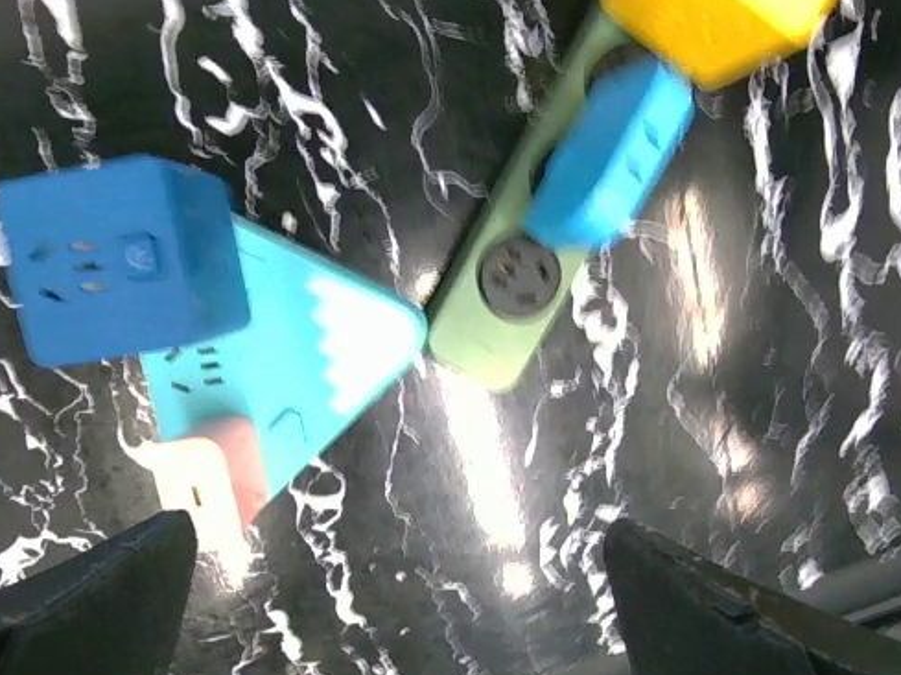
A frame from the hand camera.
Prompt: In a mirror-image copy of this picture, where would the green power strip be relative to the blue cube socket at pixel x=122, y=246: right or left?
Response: left

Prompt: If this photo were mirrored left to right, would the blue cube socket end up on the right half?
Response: yes

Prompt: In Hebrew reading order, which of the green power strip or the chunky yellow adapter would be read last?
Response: the green power strip

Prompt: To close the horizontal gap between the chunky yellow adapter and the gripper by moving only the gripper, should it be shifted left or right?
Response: right

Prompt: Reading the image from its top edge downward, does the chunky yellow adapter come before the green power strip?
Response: yes

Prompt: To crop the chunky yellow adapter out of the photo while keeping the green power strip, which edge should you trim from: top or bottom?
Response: top

